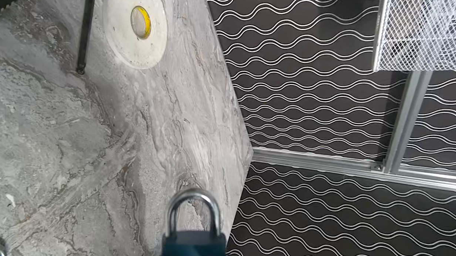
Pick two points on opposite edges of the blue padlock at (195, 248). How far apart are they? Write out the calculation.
Real size ~ 2.3 cm
Opposite edges: (162, 250), (225, 248)
Size in pixels = sqrt((225 - 162)**2 + (250 - 248)**2) = 63 px
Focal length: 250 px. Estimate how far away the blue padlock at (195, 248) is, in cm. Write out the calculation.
Depth = focal length * real size / size in pixels = 250 * 2.3 / 63 = 9.1 cm
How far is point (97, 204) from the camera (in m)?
0.320
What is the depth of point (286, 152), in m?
0.862
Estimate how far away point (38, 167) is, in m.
0.254
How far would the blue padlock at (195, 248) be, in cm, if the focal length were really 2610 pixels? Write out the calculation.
Depth = focal length * real size / size in pixels = 2610 * 2.3 / 63 = 95.3 cm
